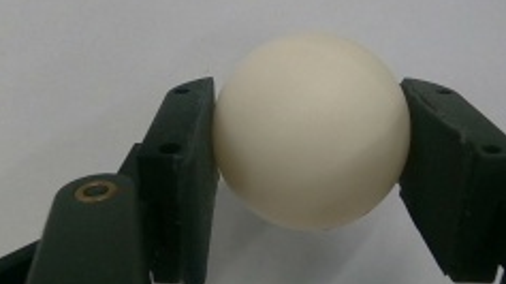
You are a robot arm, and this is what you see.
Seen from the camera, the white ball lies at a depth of 9.4 cm.
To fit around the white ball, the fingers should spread 4.3 cm.
